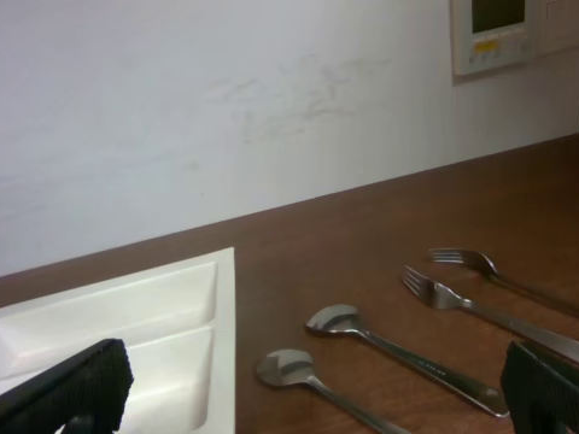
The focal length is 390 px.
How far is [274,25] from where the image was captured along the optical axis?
535 mm

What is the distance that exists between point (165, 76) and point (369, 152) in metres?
0.323

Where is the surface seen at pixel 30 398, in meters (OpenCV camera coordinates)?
(-0.043, 0.030, 0.067)

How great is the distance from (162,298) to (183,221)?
0.231 metres

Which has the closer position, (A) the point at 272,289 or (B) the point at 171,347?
(B) the point at 171,347

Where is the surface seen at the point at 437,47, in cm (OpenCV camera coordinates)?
(22.1, -25.4, 57.0)

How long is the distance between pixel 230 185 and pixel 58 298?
0.930 feet

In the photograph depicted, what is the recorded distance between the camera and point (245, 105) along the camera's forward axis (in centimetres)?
57.4

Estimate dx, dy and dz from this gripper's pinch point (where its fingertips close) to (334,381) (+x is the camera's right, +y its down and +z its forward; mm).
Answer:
(31, 96, 215)

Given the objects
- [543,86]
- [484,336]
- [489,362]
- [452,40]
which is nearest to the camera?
[489,362]

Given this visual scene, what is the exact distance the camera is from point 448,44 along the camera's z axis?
0.569 m

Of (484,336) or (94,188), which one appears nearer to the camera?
(484,336)

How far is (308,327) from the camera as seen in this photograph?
369mm

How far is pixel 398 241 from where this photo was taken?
18.58 inches

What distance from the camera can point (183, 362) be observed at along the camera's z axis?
33.4 cm

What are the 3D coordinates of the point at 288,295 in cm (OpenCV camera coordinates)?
(0.0, 8.5, 42.5)

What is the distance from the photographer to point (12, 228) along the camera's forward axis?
61.1cm

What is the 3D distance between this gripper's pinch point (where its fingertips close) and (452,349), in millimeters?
260

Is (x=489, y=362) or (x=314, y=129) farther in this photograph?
(x=314, y=129)

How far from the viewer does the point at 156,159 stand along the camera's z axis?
0.593m

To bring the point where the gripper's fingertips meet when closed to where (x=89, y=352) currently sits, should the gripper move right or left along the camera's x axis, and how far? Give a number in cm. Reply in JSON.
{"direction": "left", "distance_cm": 4.8}

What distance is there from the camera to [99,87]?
543mm

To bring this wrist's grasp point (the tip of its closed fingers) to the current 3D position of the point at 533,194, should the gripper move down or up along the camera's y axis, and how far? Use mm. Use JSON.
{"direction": "up", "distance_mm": 64}

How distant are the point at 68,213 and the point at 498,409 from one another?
61.0cm

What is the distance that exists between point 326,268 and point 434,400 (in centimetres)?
20.7

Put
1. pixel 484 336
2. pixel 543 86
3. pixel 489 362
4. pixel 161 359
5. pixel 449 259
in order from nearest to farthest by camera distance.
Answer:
pixel 489 362 < pixel 484 336 < pixel 161 359 < pixel 449 259 < pixel 543 86

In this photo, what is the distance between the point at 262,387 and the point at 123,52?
45.9cm
